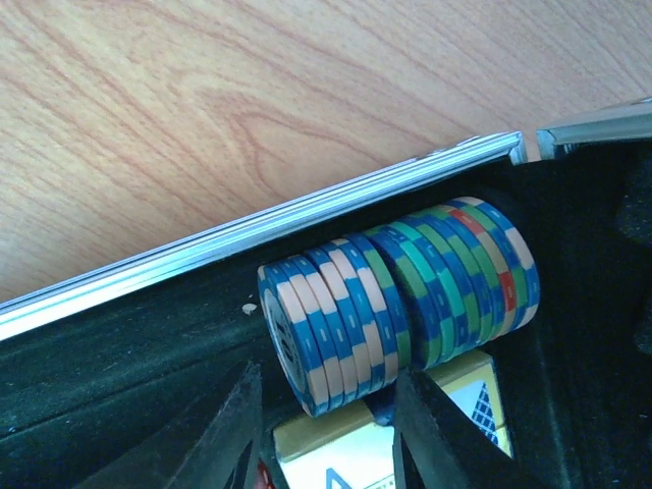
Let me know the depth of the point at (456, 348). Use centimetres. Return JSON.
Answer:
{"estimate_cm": 9.5}
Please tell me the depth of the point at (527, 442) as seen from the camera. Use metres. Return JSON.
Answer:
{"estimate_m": 0.118}
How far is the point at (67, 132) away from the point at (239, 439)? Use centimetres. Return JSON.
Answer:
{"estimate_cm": 9.0}
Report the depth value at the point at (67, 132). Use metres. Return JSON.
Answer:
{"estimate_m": 0.105}
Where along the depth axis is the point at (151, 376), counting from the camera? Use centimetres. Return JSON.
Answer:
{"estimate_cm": 11.4}
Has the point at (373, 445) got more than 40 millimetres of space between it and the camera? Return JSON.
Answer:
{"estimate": true}
